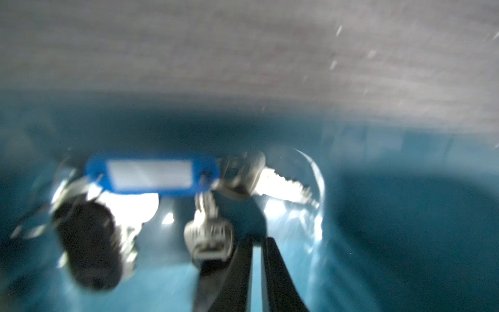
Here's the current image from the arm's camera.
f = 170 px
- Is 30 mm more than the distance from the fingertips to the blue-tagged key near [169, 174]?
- No.
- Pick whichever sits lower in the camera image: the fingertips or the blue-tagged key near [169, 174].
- The fingertips.
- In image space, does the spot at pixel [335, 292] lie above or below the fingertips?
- Below.
